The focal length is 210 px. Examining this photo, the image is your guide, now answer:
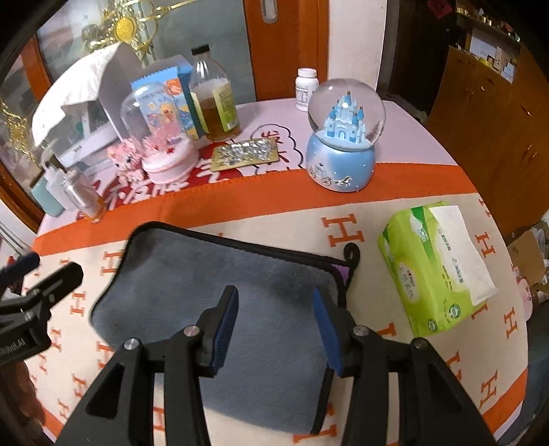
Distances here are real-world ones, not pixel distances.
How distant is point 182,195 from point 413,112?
9.420 feet

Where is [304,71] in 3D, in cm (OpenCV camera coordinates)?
(6.2, -34.8, 34.1)

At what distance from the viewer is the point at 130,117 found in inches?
8.71

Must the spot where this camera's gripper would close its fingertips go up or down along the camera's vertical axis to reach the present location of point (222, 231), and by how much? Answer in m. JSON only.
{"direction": "up", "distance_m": 0.042}

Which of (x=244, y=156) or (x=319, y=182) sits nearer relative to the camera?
(x=319, y=182)

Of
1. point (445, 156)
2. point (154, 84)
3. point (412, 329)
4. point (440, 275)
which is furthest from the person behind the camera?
point (445, 156)

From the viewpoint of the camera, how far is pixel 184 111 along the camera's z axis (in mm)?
327

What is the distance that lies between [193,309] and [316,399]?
0.161 metres

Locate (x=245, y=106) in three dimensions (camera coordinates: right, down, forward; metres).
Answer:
(-0.076, -0.328, 0.457)

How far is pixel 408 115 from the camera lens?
420 mm

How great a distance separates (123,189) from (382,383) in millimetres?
471

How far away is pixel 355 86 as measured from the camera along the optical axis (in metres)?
0.186

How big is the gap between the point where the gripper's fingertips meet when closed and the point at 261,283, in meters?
0.094

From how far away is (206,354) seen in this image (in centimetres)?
6.3

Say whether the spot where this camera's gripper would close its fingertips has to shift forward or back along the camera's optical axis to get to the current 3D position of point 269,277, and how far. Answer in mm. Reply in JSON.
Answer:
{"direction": "forward", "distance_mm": 94}

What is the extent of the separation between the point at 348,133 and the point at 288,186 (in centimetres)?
11.6

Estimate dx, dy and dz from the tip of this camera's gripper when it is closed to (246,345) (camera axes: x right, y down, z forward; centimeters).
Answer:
(-3.0, 7.4, 6.1)

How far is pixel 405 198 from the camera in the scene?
0.901 feet

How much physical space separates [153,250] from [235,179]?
0.531ft

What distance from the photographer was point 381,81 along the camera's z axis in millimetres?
2127

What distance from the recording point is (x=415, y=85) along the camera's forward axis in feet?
5.602

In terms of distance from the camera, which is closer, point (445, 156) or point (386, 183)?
point (386, 183)

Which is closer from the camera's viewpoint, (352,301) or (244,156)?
(352,301)

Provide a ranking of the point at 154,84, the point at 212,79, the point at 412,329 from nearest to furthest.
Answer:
the point at 412,329 < the point at 154,84 < the point at 212,79

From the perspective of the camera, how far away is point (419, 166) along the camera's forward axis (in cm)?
31.2

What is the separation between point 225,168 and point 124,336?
28.8 cm

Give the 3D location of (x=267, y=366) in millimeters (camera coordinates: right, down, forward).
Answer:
(-8, 128, 178)
